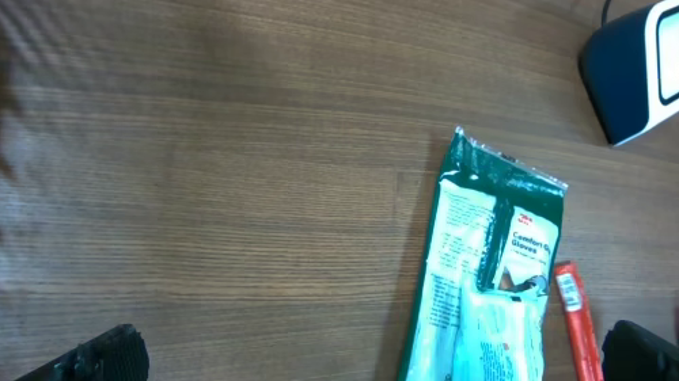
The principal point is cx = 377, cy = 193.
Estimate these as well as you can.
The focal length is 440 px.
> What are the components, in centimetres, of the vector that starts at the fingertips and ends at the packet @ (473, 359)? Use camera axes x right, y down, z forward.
(7.0, 8.6, 22.1)
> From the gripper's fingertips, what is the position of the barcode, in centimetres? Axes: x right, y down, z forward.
(17.7, 5.7, 30.8)
